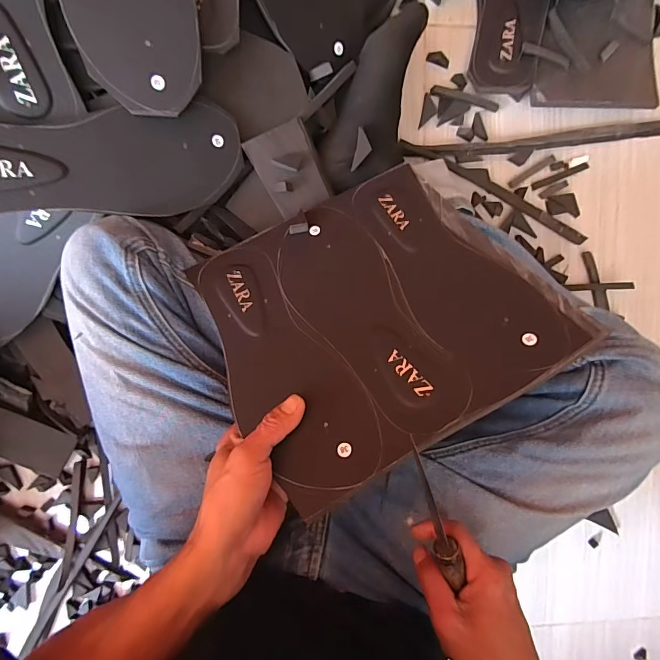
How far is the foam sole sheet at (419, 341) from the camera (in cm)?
34.4
